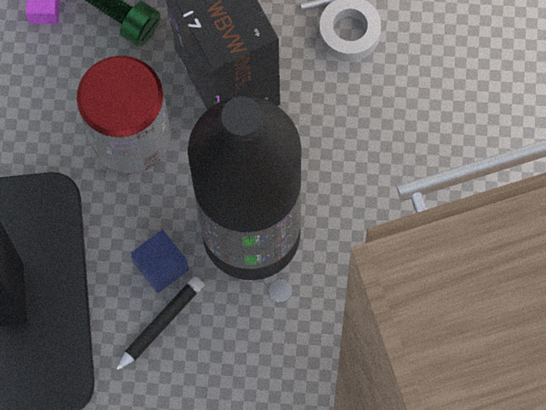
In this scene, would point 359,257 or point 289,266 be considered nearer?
point 359,257

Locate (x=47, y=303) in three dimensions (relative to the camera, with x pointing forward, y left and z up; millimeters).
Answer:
(1613, 198, -87)

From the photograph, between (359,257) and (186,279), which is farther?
(186,279)

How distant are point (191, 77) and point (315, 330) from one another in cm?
25.8

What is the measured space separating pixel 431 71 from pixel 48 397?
45.5 centimetres

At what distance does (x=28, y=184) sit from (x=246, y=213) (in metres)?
0.296

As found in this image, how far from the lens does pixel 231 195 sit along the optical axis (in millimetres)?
1399

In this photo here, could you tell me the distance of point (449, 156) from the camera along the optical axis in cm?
165.8

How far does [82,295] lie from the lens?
1.614 m

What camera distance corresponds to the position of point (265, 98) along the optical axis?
64.51 inches

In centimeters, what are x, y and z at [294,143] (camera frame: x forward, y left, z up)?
(140.8, -1.7, 4.7)

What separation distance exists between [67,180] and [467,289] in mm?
636

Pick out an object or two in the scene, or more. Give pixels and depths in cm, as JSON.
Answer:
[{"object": "box", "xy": [226, 49], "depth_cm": 151.6}, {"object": "bottle", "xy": [247, 186], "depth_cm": 139.1}]

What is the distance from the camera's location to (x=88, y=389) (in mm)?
1590

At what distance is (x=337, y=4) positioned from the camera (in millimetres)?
1681

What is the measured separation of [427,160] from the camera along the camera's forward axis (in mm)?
1657

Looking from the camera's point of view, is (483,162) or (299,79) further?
(299,79)

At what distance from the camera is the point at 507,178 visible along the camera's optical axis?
1.651 metres
